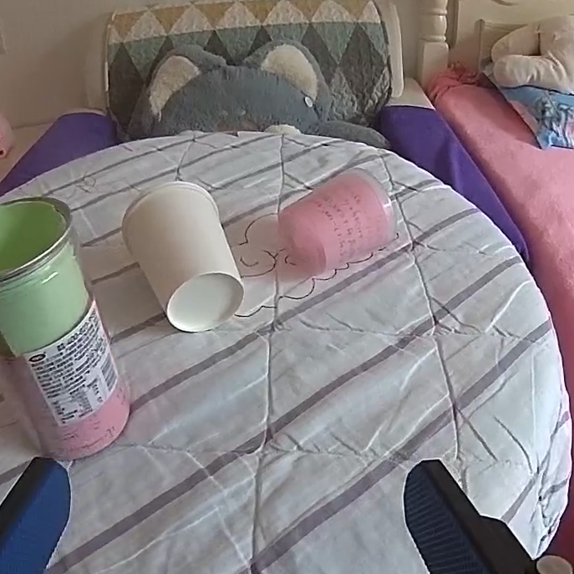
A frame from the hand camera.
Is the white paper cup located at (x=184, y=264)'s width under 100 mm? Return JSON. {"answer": true}
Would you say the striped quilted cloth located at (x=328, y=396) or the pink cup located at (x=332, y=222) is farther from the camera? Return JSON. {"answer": "pink cup"}
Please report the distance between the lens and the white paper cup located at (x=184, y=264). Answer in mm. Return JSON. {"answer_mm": 319}
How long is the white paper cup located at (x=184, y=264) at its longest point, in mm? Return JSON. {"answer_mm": 107}
